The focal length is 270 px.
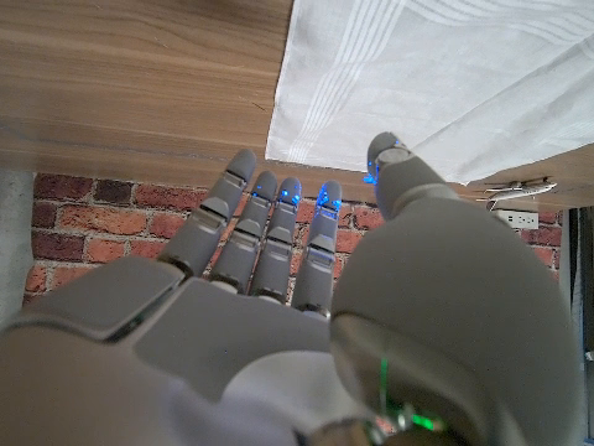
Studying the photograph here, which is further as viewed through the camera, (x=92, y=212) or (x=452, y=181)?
(x=92, y=212)

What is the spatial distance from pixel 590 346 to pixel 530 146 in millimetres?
2087

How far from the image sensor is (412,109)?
30.9 cm

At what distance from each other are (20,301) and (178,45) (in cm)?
78.0

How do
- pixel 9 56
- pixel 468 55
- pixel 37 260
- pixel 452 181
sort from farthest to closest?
pixel 37 260 > pixel 452 181 > pixel 9 56 > pixel 468 55

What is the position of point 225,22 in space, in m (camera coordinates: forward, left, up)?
(0.206, 0.053, 0.136)

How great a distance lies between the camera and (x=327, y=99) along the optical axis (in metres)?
0.296

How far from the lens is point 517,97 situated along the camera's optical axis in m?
0.278

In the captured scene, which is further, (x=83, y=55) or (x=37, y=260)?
(x=37, y=260)

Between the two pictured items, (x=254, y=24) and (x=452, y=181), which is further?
(x=452, y=181)

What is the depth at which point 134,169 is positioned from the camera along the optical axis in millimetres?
595

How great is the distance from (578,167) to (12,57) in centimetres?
75.5

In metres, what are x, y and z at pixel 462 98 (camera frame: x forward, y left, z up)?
(0.284, -0.165, 0.115)

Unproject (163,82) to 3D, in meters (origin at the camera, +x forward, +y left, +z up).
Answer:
(0.280, 0.135, 0.131)

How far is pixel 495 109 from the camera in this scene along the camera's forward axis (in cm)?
30.2

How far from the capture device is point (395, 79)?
26.1 cm

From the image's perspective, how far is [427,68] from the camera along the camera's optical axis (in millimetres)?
245

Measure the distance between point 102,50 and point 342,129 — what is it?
25.9 centimetres

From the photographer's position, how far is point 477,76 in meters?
0.252

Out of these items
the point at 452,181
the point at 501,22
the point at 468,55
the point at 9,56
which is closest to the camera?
the point at 501,22

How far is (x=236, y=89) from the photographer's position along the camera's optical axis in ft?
0.943

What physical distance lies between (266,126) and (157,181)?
436 millimetres

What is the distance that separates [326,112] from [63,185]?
0.709m
